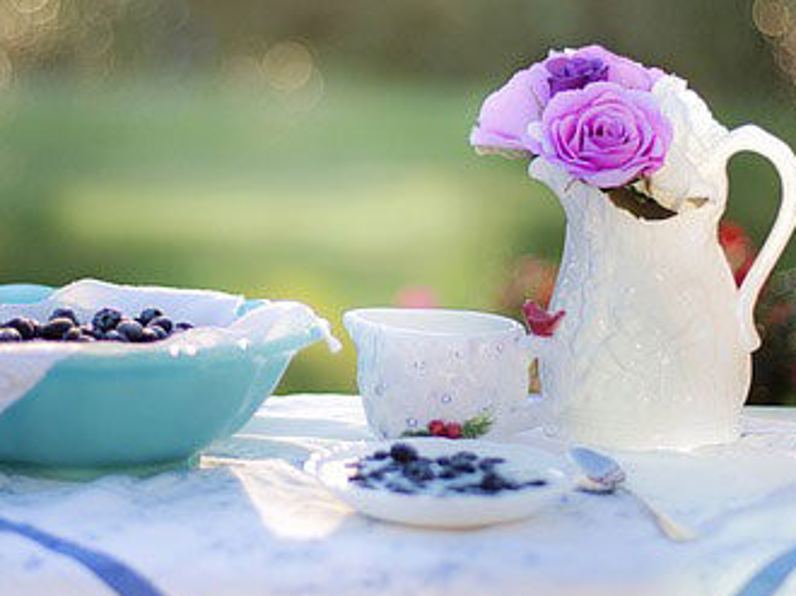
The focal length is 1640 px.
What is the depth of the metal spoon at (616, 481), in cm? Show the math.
Edges: (568, 462), (685, 529)
Actual size parallel to the image plane ≈ 10.2 cm
Size in pixels = √((685 - 568)² + (529 - 462)²) = 135 px
Depth = focal length × actual size / size in pixels = 1640 × 10.2 / 135 = 123.9 cm
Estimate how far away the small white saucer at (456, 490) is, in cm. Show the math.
Edges: (317, 483), (574, 483)
Actual size parallel to the image plane ≈ 17.6 cm
Size in pixels = 574 - 317 = 257 px
Depth = focal length × actual size / size in pixels = 1640 × 17.6 / 257 = 112.3 cm
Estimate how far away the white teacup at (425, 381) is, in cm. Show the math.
Edges: (355, 363), (534, 363)
Actual size parallel to the image plane ≈ 14.8 cm
Size in pixels = 534 - 355 = 179 px
Depth = focal length × actual size / size in pixels = 1640 × 14.8 / 179 = 135.6 cm
